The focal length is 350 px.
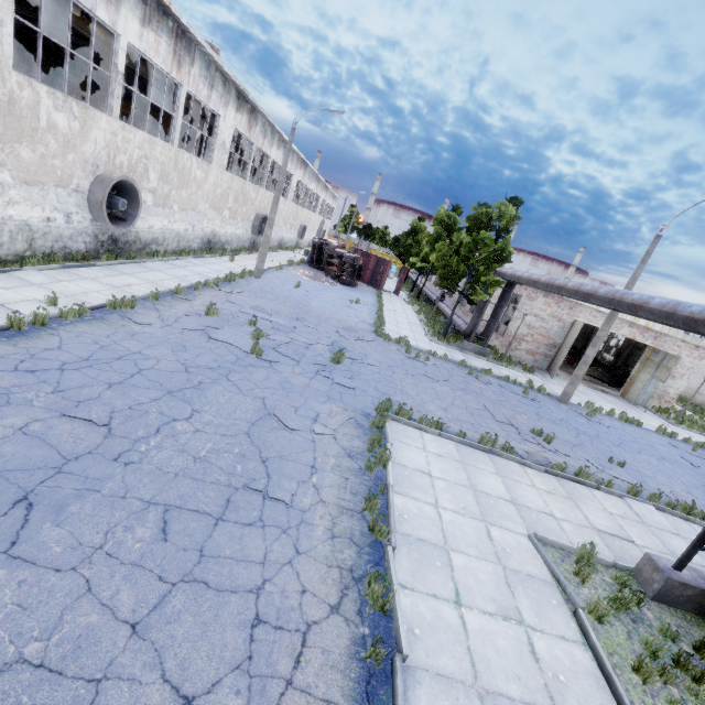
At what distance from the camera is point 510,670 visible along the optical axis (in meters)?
4.46

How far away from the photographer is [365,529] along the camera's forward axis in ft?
19.1

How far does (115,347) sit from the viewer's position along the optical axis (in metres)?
8.60

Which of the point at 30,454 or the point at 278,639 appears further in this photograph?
the point at 30,454

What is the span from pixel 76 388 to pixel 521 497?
9.81 meters

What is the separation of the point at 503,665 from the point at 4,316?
38.7 ft

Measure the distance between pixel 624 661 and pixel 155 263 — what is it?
66.0 ft

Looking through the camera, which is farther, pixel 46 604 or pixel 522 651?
pixel 522 651

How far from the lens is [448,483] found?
7.90 m

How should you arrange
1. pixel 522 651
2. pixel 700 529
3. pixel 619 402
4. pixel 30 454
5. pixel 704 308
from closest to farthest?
1. pixel 522 651
2. pixel 30 454
3. pixel 704 308
4. pixel 700 529
5. pixel 619 402

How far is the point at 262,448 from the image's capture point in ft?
22.6

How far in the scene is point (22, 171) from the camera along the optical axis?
10.7 metres

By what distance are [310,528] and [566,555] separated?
5.21 metres

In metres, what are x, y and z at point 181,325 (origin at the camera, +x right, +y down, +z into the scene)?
(-5.43, -0.86, 11.17)

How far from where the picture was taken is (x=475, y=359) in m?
20.7

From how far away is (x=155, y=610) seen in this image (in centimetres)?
380

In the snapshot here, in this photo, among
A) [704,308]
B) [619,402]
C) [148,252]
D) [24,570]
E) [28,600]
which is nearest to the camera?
[28,600]

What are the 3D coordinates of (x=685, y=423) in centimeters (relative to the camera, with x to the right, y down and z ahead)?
(2186, 466, 2312)

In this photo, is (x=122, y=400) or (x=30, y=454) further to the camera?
(x=122, y=400)

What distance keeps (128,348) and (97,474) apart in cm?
448

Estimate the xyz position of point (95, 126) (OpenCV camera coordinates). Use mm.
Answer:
(-9161, -8062, 12555)

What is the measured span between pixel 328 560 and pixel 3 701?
3335 mm

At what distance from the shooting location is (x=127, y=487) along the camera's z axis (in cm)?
509
